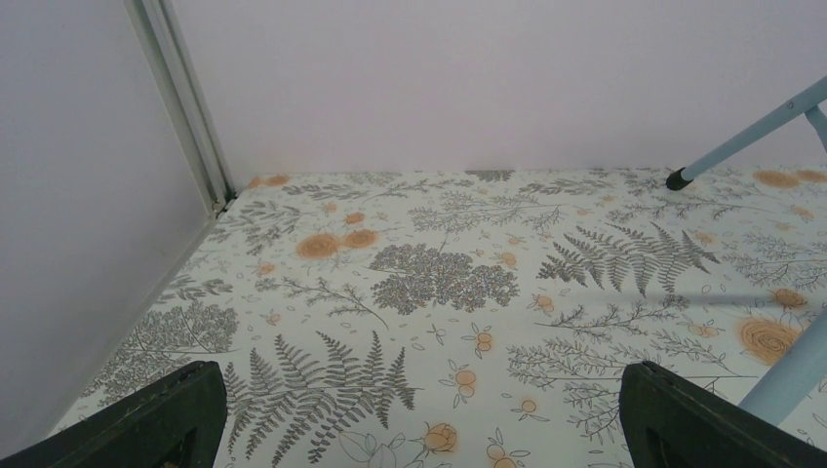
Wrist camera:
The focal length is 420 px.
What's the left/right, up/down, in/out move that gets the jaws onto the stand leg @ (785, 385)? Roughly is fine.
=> Seen from the gripper's frame, the fingertips reach the stand leg @ (785, 385) by moving 142 millimeters to the right, 51 millimeters down and 53 millimeters forward.
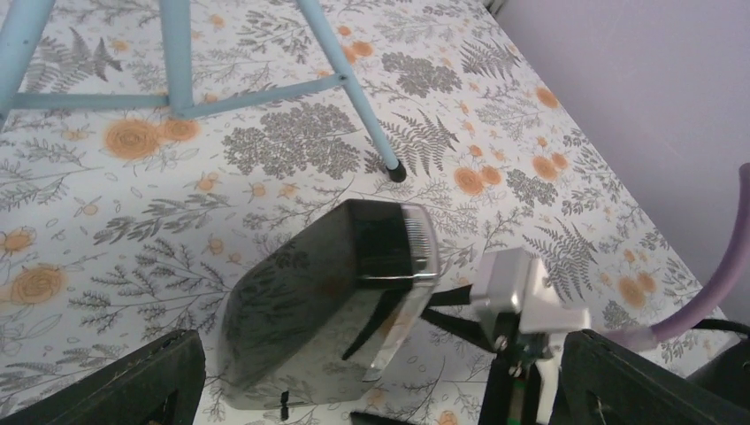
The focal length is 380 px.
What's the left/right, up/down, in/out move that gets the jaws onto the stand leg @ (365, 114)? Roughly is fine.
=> Seen from the gripper's frame, the fingertips reach the stand leg @ (365, 114) by moving 15 millimeters to the left, 6 millimeters up and 273 millimeters forward.
